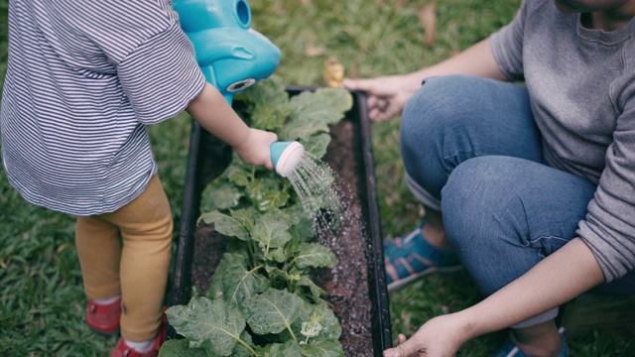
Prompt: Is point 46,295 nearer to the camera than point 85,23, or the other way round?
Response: point 85,23

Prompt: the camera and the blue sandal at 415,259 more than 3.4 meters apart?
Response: no

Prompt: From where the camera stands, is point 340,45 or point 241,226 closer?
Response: point 241,226

